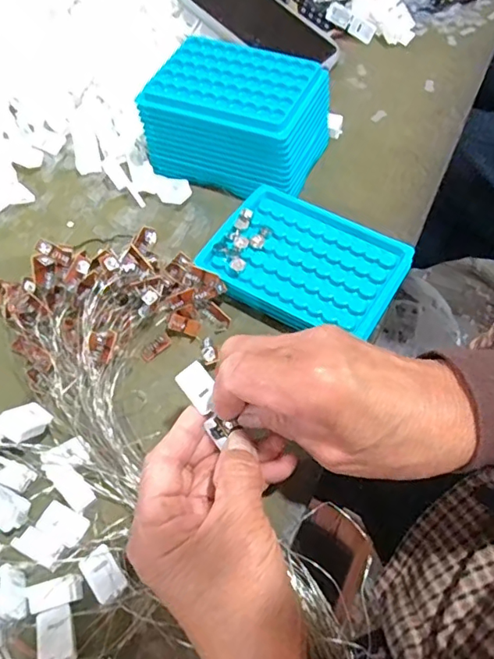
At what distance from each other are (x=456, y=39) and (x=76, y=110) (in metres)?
0.40

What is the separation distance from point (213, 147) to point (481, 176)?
366 mm

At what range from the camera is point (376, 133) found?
47.4 cm

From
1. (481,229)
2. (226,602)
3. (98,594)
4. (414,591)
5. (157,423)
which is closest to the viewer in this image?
(226,602)

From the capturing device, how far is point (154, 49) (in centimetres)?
52.9

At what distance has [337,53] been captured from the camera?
1.744 feet

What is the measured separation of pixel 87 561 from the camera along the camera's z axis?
0.28 meters

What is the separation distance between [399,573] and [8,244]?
42.7 centimetres

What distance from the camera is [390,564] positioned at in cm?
44.9

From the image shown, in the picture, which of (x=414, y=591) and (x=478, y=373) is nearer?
(x=478, y=373)

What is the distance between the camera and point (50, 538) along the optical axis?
29.1cm

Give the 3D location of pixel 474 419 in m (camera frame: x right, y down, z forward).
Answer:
(0.105, 0.042, 0.236)

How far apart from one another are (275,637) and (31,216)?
37.0 centimetres

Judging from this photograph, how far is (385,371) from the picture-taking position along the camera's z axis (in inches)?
9.48

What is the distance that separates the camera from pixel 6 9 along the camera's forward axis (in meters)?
0.56

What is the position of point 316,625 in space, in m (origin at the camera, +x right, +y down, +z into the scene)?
(0.037, 0.157, 0.273)

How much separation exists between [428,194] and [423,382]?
24.3 centimetres

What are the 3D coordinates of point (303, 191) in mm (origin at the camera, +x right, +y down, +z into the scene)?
(48, -118, 443)

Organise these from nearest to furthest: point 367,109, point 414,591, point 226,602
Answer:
point 226,602 → point 414,591 → point 367,109

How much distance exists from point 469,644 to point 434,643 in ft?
0.10

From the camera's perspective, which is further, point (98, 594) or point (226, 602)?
point (98, 594)

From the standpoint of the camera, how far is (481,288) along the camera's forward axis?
47.27 inches

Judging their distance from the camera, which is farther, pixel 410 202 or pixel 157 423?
pixel 410 202
